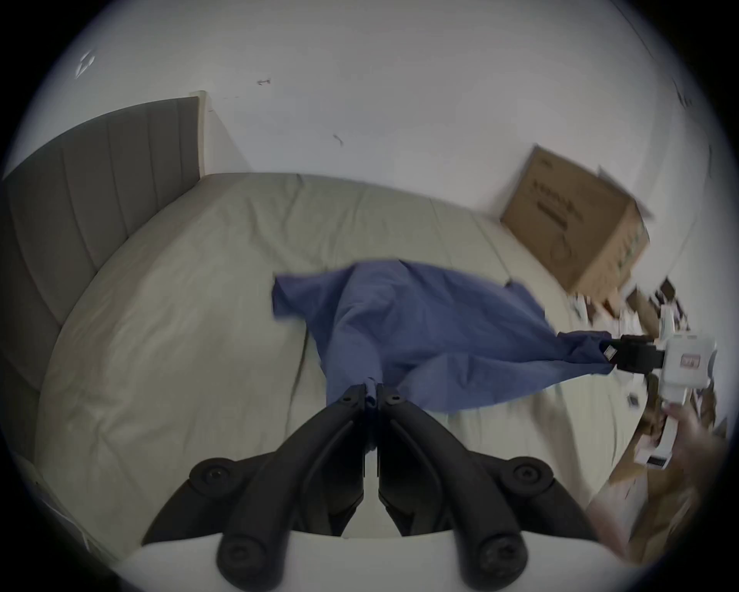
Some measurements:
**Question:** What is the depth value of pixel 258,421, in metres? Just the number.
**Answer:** 0.185

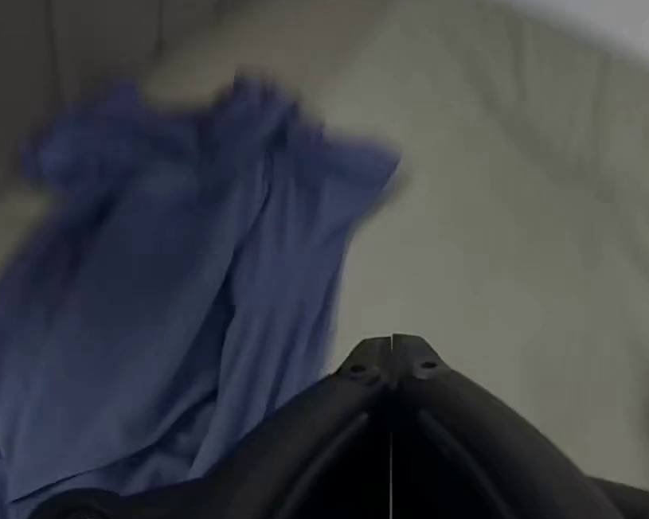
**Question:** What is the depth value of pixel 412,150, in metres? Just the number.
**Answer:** 0.451

